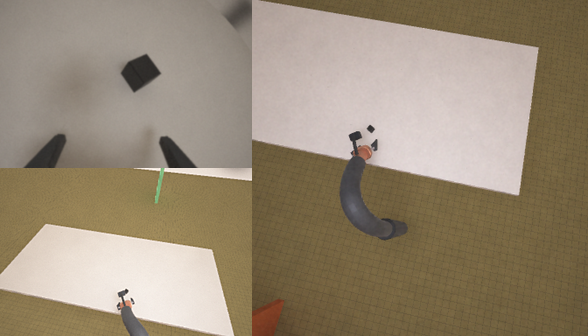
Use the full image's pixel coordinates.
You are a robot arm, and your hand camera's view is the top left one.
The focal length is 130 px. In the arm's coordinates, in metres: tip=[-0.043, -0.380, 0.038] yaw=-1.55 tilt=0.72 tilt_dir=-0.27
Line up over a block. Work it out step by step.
Block: pixel (140, 72)
Where the gripper would land if lowered vertically: (108, 140)
Error right in the image ≈ 0.020 m
Error up in the image ≈ 0.058 m
Image right, in the arm's axes = (cos(yaw), sin(yaw)) = (cos(-1.55), sin(-1.55)) = (0.021, -1.000)
Image up, in the arm's axes = (-sin(yaw), cos(yaw)) = (1.000, 0.021)
Move = error right · image right + error up · image up = 0.020 · (0.021, -1.000) + 0.058 · (1.000, 0.021) = (0.058, -0.019) m
Goal = tip + move = (-0.043, -0.380) + (0.058, -0.019) = (0.015, -0.399) m
Distance to move = √(0.058² + (-0.019)²) = 0.061 m
Lined up to begin with (within 0.02 m)? 0.061 ≥ 0.02, so no
